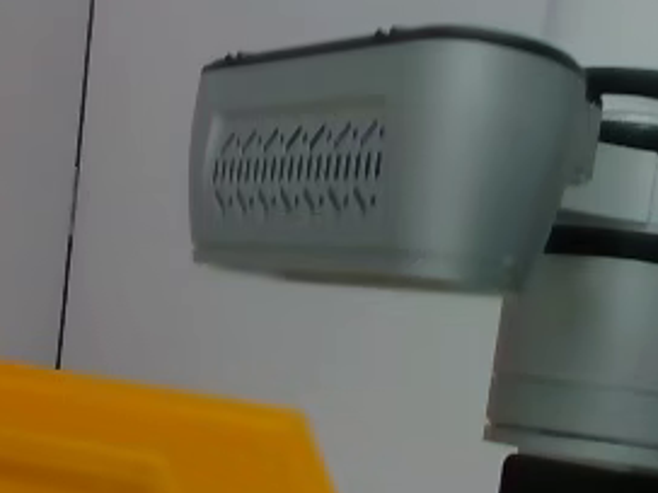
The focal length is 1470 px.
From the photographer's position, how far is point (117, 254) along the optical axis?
3.240ft

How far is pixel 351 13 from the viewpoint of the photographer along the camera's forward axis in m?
0.931

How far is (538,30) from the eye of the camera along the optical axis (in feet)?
2.929

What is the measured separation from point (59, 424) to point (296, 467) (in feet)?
0.392

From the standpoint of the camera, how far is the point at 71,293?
997 mm

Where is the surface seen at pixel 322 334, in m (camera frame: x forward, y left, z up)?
(0.944, 0.004, -0.057)

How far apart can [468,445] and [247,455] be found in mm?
275

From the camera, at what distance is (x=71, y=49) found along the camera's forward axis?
0.960 meters

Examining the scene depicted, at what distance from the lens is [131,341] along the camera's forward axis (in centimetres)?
98.7

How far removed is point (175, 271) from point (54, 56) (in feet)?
0.505

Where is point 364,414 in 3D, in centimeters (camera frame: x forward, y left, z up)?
(93.6, -2.2, -10.7)

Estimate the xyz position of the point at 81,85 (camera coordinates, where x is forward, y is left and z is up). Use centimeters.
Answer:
(98.1, 15.9, 10.3)

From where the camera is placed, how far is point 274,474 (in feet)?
2.185

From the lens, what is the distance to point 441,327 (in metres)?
0.918

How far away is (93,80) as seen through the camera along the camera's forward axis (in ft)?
3.236

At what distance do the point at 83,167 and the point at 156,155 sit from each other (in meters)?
0.050

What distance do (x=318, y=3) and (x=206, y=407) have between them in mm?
348

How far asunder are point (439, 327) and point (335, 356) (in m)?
0.072
